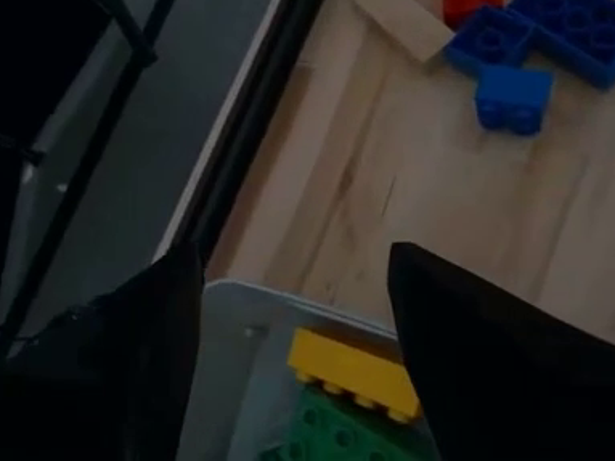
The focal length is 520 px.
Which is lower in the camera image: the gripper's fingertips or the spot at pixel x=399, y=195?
The gripper's fingertips.

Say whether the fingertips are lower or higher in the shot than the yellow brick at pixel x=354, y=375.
Higher.

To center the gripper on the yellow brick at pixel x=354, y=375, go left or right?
Right.

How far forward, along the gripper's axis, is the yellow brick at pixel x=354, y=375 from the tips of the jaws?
Approx. 3.9 in.

